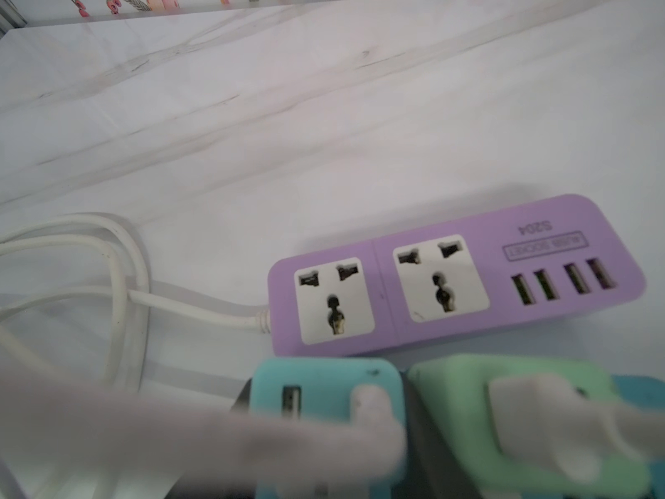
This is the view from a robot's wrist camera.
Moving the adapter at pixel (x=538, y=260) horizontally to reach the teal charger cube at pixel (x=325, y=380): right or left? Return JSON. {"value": "left"}
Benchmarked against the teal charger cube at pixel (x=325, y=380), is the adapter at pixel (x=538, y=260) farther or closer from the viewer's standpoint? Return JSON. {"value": "farther"}
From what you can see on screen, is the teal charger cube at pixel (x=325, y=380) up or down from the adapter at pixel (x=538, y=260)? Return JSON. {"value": "down"}
